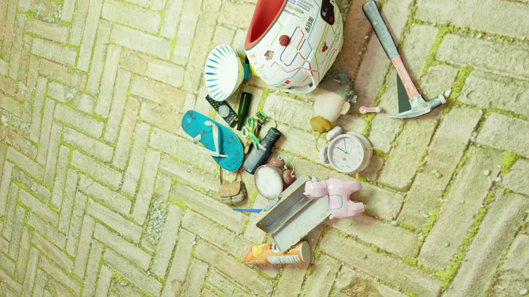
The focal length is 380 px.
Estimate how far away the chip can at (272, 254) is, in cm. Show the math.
Opposite edges: (242, 256), (311, 251)
Actual size parallel to the image plane ≈ 21.3 cm
Size in pixels = √((311 − 242)² + (256 − 251)²) = 69 px
Distance = focal length × actual size ÷ size in pixels = 380 × 21.3 ÷ 69 = 117.3 cm
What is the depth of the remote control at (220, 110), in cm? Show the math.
Opposite edges: (207, 94), (235, 125)
Actual size parallel to the image plane ≈ 13.7 cm
Size in pixels = √((235 − 207)² + (125 − 94)²) = 42 px
Distance = focal length × actual size ÷ size in pixels = 380 × 13.7 ÷ 42 = 124.0 cm
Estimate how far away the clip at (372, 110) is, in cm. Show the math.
Opposite edges: (359, 109), (382, 109)
Actual size parallel to the image plane ≈ 6.1 cm
Size in pixels = 382 − 359 = 23 px
Distance = focal length × actual size ÷ size in pixels = 380 × 6.1 ÷ 23 = 100.8 cm
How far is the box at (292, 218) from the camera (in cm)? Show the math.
Opposite edges: (274, 241), (327, 195)
Actual size parallel to the image plane ≈ 20.2 cm
Size in pixels = √((327 − 274)² + (241 − 195)²) = 70 px
Distance = focal length × actual size ÷ size in pixels = 380 × 20.2 ÷ 70 = 109.7 cm
